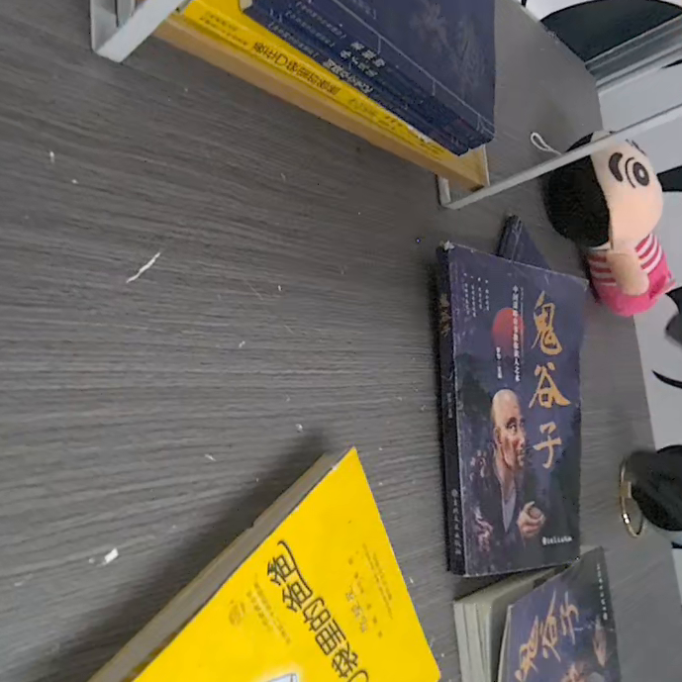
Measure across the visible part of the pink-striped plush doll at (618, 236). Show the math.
True size ~ 16.2 cm
Edges: (587, 159), (647, 308)
Size in pixels = sqrt((647 - 587)**2 + (308 - 159)**2) = 161 px
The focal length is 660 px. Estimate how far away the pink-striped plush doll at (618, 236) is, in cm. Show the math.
Depth = focal length * true size / size in pixels = 660 * 16.2 / 161 = 66.4 cm
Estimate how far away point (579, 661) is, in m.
0.51
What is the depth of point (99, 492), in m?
0.27
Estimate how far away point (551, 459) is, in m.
0.51
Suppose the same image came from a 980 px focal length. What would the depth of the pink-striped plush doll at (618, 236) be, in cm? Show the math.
Depth = focal length * true size / size in pixels = 980 * 16.2 / 161 = 98.6 cm
